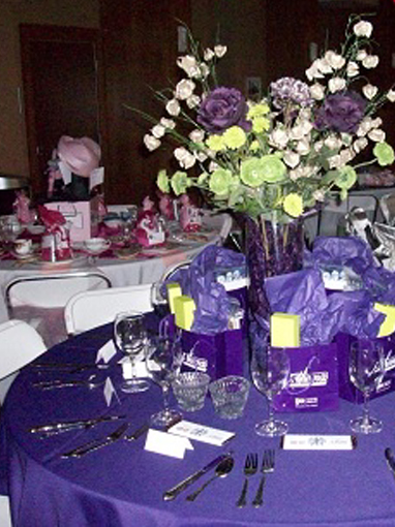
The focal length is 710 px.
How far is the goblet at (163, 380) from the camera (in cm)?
157.8
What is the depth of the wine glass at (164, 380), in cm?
157.8
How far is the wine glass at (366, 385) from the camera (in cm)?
152.5
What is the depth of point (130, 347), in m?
1.77
